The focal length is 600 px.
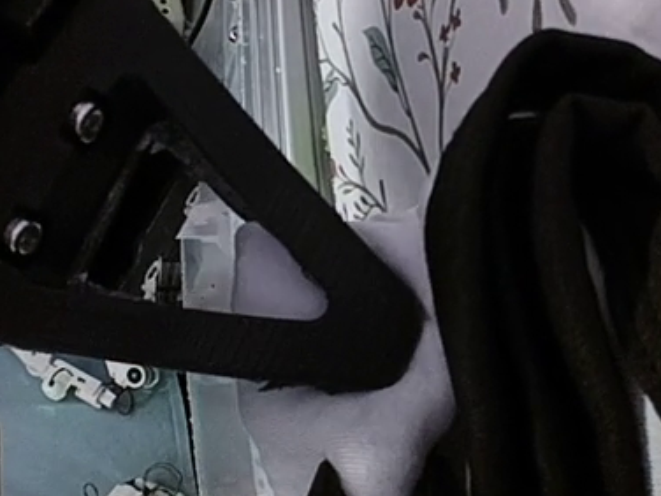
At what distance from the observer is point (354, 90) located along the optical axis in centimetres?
16.9

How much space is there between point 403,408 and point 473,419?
0.054 feet

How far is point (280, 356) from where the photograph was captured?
0.091 meters

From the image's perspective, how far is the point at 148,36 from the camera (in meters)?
0.089

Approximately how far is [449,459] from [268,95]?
222mm

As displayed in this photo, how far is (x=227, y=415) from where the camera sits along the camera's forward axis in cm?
40.9

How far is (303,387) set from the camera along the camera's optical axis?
0.329 feet

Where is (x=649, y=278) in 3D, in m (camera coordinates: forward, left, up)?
(0.062, -0.036, -0.004)

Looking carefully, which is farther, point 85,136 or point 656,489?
point 85,136

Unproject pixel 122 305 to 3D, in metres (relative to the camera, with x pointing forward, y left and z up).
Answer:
(0.086, 0.031, -0.009)

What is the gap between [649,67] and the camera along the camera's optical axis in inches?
2.56

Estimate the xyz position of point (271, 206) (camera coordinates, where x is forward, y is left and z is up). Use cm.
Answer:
(9.3, 0.9, 0.6)

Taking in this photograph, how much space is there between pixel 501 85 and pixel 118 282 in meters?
0.088

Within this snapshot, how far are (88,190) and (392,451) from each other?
62mm

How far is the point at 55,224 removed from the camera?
0.293 ft

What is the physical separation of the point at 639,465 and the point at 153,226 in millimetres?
102

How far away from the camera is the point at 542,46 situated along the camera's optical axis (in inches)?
2.83

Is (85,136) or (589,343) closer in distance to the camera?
(589,343)

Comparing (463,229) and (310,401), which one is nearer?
(463,229)

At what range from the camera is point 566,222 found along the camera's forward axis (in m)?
0.068

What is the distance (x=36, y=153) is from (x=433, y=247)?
0.202ft
